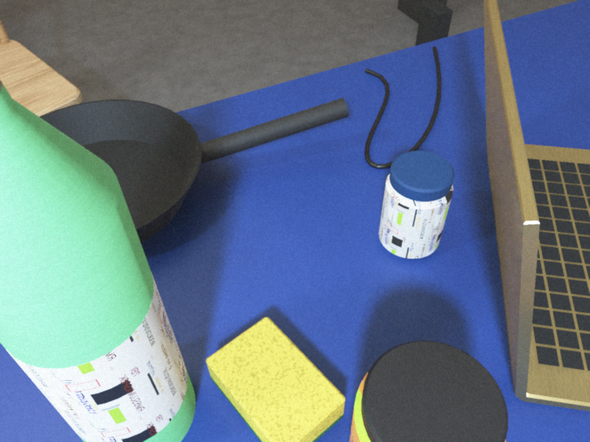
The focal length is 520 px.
Operator: How much distance separates the camera from pixel <261, 65>?
Robot: 2242 millimeters.
Operator: How much distance separates the camera from the sponge at pixel <275, 386>?
Robot: 396 millimeters.
Operator: How much distance separates the camera from the jar at pixel <416, 204>?
Robot: 462 millimeters.
Operator: How much distance separates the camera from pixel <122, 242>?
Robot: 259 millimeters.
